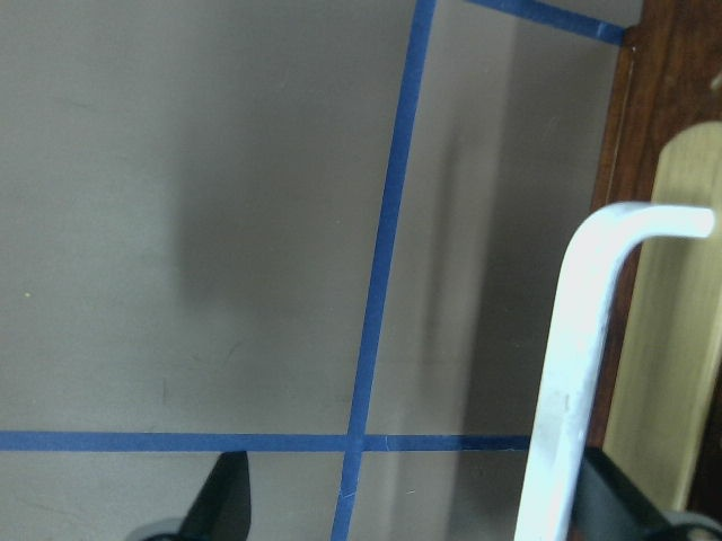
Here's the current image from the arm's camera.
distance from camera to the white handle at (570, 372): 13.6 cm
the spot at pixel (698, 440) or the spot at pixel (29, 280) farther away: The spot at pixel (29, 280)
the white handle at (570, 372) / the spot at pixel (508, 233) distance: 16.5 cm
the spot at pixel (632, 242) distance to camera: 13.8 cm
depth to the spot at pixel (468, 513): 32.4 cm
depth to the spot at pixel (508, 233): 29.2 cm
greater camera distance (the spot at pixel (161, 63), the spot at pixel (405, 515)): The spot at pixel (405, 515)
